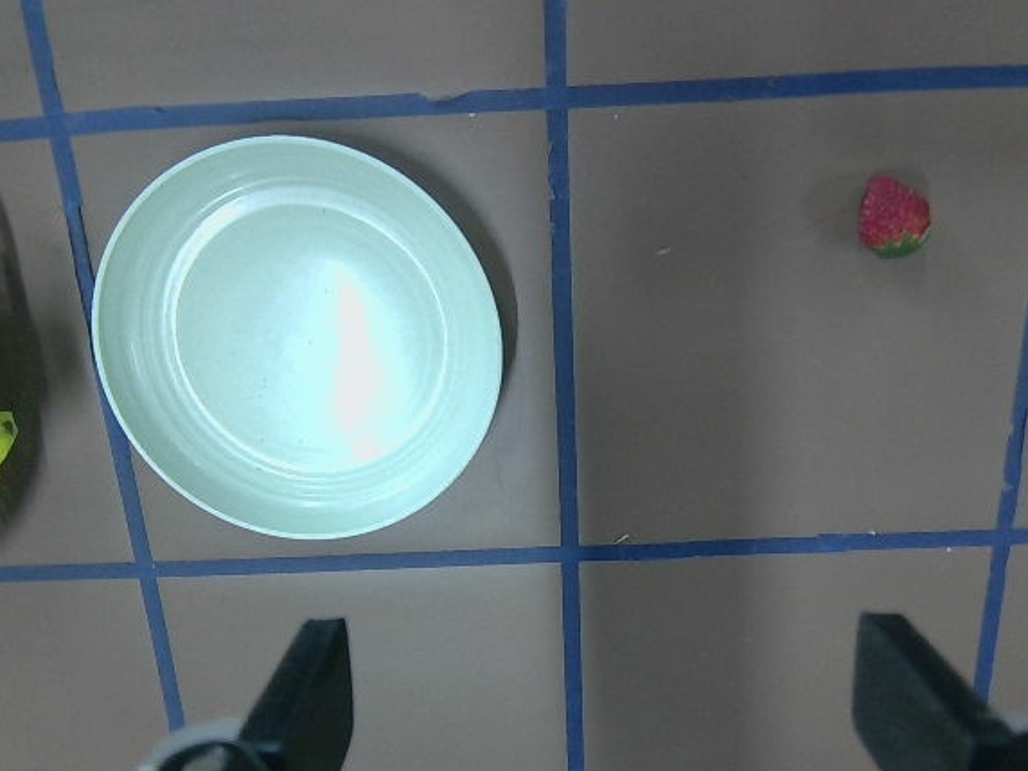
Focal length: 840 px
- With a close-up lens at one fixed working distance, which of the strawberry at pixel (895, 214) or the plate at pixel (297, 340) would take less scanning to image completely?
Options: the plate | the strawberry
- the strawberry
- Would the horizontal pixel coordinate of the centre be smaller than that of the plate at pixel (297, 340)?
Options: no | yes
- no
